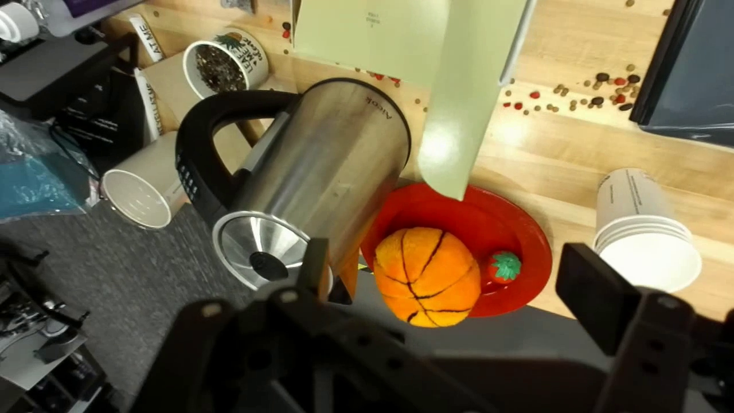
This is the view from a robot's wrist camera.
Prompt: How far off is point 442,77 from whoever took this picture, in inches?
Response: Around 6.4 inches.

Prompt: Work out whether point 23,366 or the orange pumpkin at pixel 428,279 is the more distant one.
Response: Point 23,366 is the more distant one.

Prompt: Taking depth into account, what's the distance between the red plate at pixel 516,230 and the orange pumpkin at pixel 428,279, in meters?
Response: Roughly 0.127 meters.

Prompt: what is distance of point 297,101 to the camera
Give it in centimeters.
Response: About 48.4 centimeters.

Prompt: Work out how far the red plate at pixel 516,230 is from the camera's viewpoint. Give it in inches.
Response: Roughly 20.7 inches from the viewpoint.

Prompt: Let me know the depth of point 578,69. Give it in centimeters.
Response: Maybe 40.2 centimeters.

